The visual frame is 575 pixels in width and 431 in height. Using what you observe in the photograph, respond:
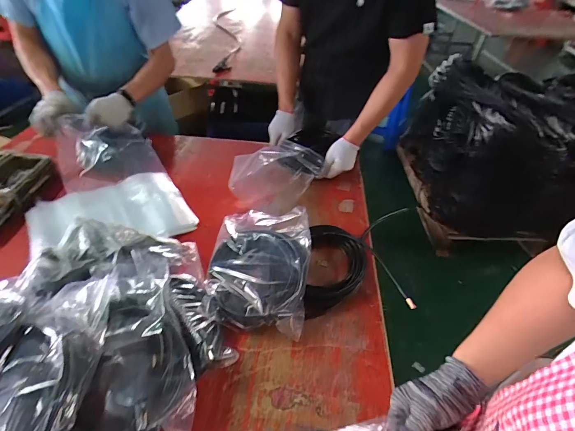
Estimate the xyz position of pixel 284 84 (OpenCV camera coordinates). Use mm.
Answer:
(-11, -464, 1166)

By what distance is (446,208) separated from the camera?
1585 mm

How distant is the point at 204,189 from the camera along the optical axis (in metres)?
0.943

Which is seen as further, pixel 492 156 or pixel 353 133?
pixel 492 156

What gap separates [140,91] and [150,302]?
2.683 feet

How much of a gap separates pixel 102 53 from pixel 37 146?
0.361m

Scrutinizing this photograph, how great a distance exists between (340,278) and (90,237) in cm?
56.5

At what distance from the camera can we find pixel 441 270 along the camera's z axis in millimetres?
1577

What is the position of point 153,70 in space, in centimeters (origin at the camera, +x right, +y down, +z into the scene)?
(-43.9, -47.4, 107.4)

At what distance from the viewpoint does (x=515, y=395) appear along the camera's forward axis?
27.7cm

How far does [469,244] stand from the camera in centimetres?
159.7

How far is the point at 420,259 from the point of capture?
5.234 feet

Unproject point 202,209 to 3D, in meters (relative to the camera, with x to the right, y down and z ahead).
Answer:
(-0.235, -0.015, 0.904)

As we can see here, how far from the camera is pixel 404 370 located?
1287 millimetres

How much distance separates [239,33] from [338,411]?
2312 millimetres

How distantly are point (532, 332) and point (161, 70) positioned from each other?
3.844 ft

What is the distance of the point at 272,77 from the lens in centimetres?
160.0

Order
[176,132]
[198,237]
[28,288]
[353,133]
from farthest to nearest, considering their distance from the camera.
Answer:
[176,132], [353,133], [198,237], [28,288]

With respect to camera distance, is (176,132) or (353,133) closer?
(353,133)

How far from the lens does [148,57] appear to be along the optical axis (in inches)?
42.42

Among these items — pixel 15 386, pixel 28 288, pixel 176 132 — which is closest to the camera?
pixel 15 386

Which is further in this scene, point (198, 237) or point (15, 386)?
point (198, 237)

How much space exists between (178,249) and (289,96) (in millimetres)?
694
